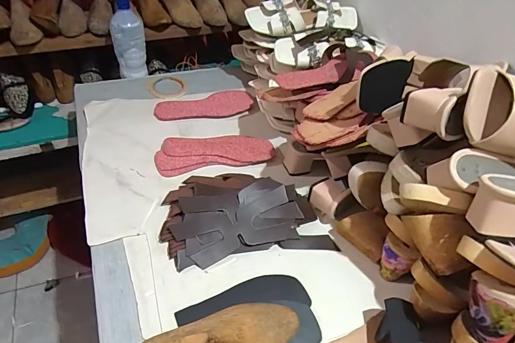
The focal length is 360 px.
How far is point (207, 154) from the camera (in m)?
0.772
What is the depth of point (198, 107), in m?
0.868
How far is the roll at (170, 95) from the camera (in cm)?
93.3
